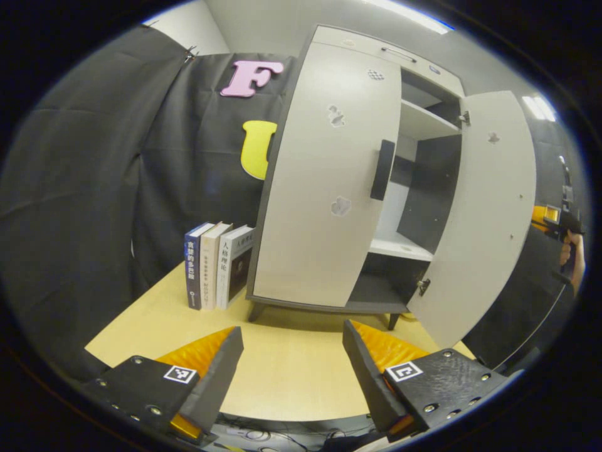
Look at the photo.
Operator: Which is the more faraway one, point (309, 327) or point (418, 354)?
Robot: point (309, 327)
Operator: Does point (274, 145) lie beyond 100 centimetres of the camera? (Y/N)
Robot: N
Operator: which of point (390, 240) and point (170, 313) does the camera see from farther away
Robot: point (390, 240)
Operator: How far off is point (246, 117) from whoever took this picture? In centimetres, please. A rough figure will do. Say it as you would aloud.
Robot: seventy-six centimetres
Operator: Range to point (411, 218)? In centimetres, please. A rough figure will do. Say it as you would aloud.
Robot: sixty-nine centimetres
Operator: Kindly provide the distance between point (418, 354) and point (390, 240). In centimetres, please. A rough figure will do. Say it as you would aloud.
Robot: fifty-seven centimetres
